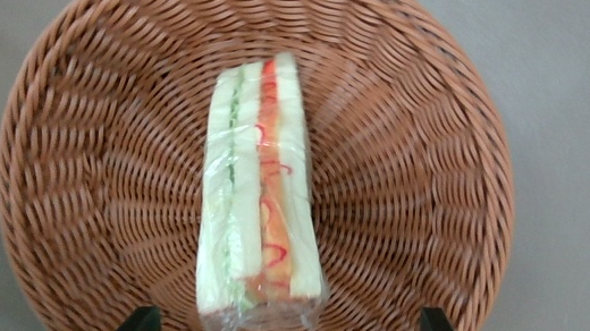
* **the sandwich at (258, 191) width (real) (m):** 0.051
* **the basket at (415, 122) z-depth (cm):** 26.9
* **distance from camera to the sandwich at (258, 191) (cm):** 20.1
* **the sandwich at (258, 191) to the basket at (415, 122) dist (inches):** 4.6
